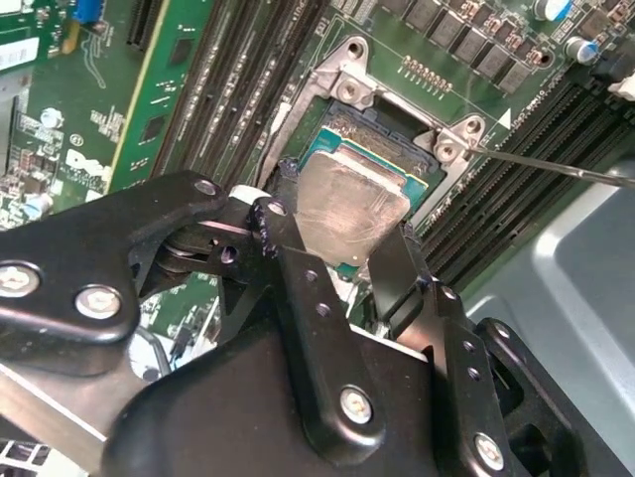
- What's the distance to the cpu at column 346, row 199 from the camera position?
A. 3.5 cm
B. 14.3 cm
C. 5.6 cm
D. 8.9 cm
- B
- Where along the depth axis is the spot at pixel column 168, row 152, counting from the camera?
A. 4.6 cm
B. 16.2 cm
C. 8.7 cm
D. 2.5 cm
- B
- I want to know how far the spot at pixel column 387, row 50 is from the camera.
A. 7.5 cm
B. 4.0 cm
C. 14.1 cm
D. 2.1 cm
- C
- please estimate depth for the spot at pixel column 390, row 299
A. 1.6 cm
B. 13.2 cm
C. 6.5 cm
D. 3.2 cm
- B
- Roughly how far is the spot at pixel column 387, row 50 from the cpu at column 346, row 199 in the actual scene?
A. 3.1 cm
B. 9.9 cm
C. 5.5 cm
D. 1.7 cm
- C
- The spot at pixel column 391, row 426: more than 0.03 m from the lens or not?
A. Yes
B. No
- A
